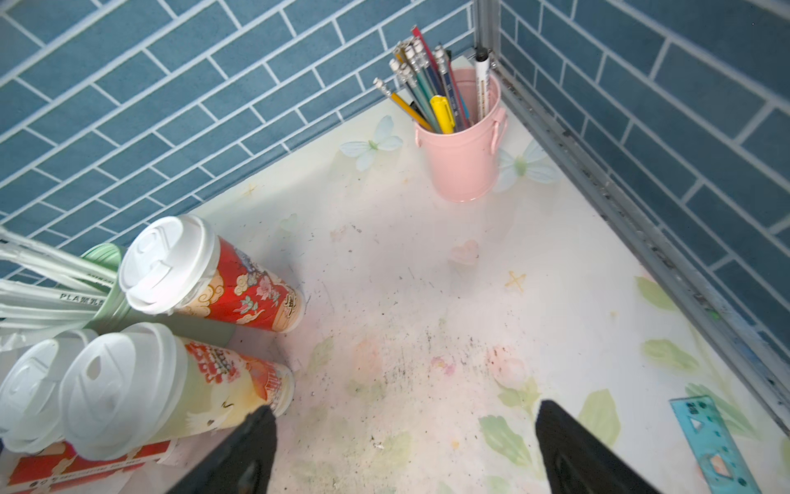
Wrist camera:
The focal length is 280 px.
Prompt: Which side of centre would the cream-yellow cup at [170, 385] appear on in a copy of this photo wrongly mirrored left-to-right once, right or left? Answer in JSON.
Response: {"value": "right"}

Prompt: If this image were displayed mirrored, would the cream-yellow cup at [170, 385] show up on the right or left half? Answer in JSON.
Response: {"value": "right"}

